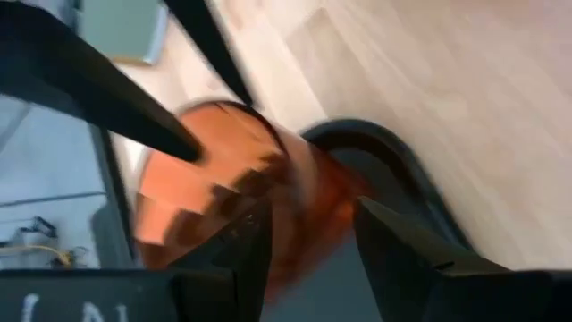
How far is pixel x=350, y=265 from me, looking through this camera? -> Depth: 9.7 inches.
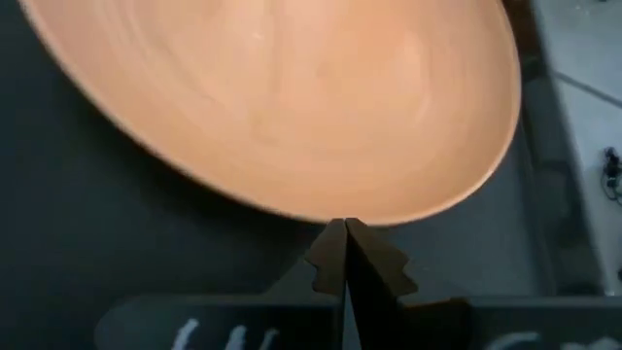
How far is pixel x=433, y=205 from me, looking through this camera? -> Depth: 5.0 inches.
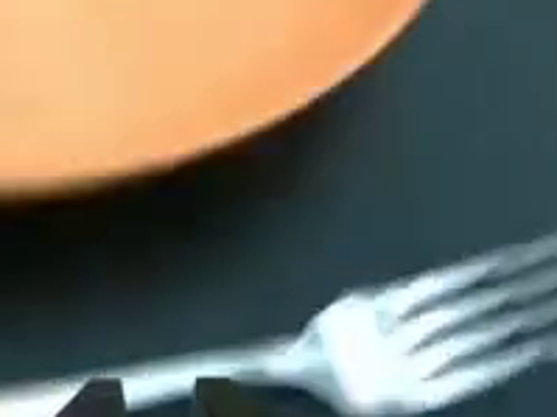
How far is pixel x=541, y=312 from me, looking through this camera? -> Depth: 7.9 inches.
